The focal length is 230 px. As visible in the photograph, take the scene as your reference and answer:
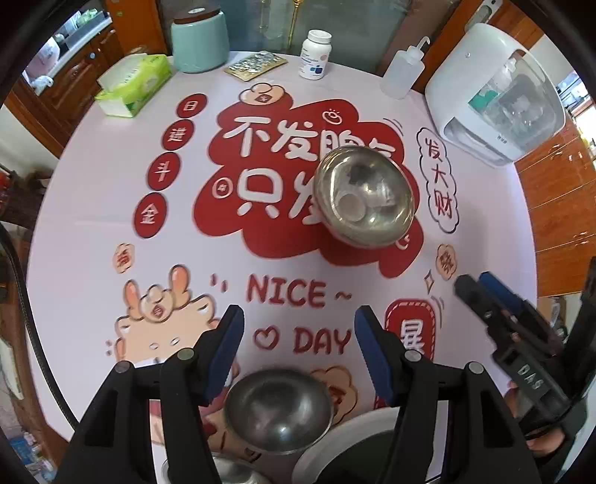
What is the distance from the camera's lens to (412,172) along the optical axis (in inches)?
12.93

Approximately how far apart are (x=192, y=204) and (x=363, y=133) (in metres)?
0.285

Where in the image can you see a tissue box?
[132,84]

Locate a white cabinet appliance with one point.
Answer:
[495, 97]

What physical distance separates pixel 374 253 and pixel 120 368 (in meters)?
0.290

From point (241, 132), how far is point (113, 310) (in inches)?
12.25

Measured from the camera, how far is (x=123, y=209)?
0.829 ft

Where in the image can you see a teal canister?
(199,40)

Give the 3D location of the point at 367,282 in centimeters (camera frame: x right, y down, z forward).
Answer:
(9.1, 3.8, 28.1)

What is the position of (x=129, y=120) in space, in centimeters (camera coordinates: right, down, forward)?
(-30.1, -24.0, 27.9)

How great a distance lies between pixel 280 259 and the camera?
271mm

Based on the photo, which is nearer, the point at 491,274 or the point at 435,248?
the point at 491,274

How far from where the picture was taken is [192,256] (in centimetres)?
25.7

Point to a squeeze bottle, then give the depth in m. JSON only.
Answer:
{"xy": [403, 70], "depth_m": 0.292}

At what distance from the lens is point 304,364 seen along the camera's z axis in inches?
9.88

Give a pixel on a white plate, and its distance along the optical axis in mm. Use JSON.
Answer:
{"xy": [335, 447], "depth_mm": 211}

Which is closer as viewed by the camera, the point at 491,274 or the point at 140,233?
the point at 491,274

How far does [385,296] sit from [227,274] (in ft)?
0.660

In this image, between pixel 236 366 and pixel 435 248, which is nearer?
pixel 236 366

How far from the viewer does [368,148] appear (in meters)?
0.243

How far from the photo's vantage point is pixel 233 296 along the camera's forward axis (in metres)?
0.255

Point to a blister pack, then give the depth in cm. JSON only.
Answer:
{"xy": [255, 64], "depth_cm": 32.8}

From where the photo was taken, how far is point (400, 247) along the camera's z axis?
29.8 cm
